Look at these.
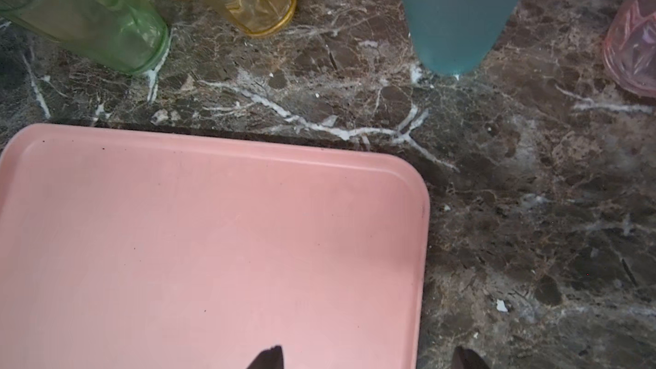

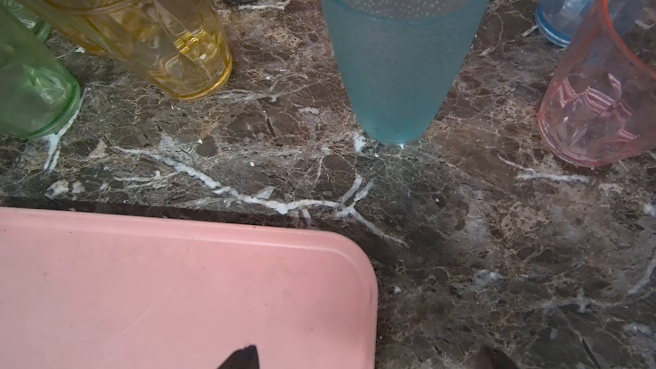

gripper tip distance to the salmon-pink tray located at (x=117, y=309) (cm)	18.9
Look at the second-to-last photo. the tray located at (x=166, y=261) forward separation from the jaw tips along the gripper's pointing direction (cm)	13.6
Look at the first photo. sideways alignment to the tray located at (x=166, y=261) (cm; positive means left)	15.4
